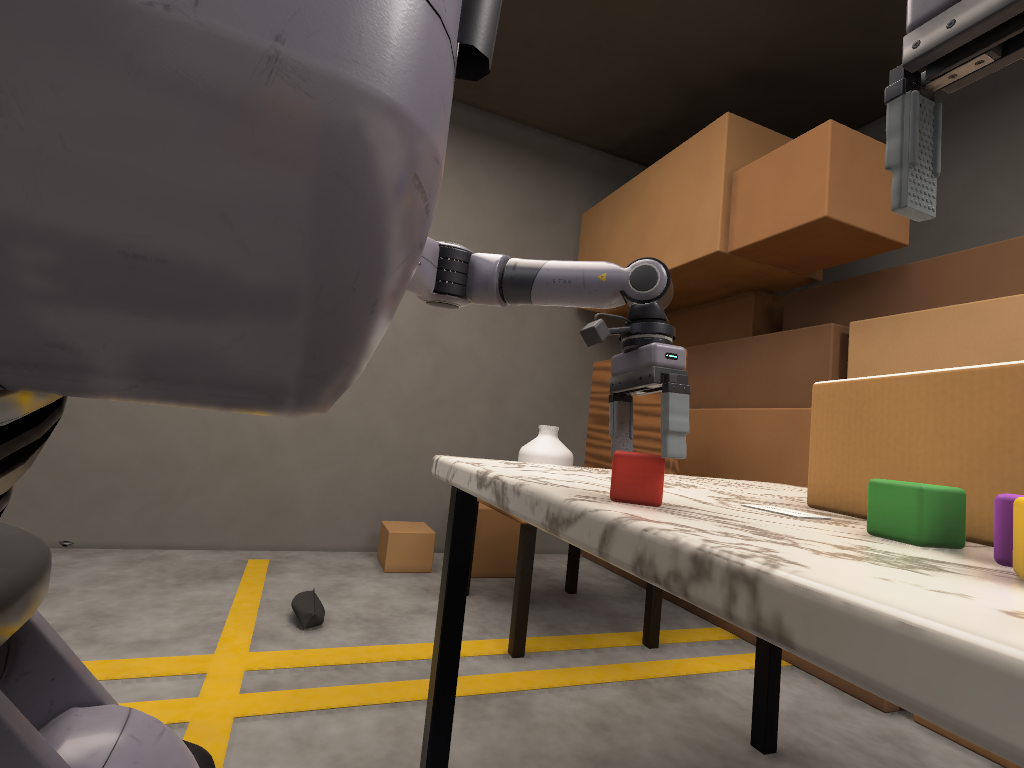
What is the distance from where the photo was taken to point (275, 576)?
250.6cm

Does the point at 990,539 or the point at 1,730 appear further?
the point at 990,539

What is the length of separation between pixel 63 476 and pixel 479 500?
7.020 feet

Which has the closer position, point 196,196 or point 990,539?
point 196,196

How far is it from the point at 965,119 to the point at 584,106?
6.915 feet

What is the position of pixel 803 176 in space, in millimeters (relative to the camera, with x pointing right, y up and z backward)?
(1178, 839, -2087)

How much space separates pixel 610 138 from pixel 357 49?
407.7 cm

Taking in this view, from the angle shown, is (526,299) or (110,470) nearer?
(526,299)

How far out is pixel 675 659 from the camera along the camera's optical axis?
2003 millimetres

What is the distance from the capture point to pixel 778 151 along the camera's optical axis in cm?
222.3

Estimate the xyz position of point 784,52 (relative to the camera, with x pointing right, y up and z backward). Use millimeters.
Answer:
(1474, 1793, -2793)

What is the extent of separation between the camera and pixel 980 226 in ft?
8.72

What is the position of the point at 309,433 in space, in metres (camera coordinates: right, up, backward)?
(-1.198, -0.293, -3.054)

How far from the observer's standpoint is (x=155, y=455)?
276.2 centimetres

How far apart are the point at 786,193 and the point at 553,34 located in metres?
1.60

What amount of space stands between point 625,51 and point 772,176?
127.7 centimetres

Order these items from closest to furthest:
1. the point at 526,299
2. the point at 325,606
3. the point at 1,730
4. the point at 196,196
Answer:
the point at 196,196
the point at 1,730
the point at 526,299
the point at 325,606

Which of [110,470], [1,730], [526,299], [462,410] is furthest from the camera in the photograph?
[462,410]

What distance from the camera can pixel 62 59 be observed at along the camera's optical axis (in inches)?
3.96

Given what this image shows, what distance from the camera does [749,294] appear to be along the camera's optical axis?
2.92 meters

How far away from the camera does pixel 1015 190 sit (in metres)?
2.54

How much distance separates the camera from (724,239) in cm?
243.0

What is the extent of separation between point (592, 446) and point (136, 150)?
8.995 ft
